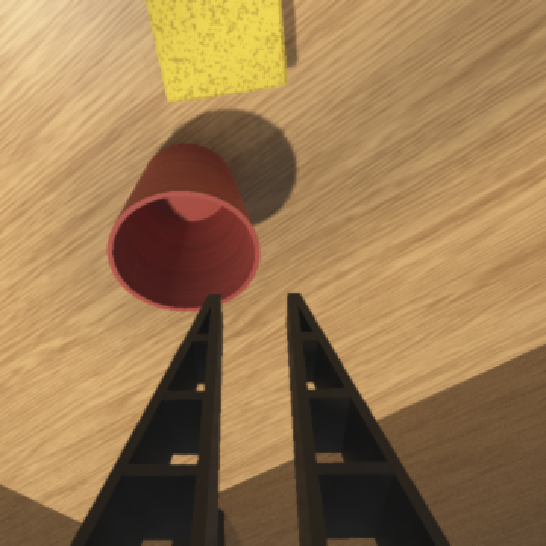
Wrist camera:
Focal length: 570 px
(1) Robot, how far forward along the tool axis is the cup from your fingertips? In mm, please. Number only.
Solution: 217
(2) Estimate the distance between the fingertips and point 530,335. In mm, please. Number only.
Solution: 443
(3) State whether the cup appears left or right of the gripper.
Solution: left
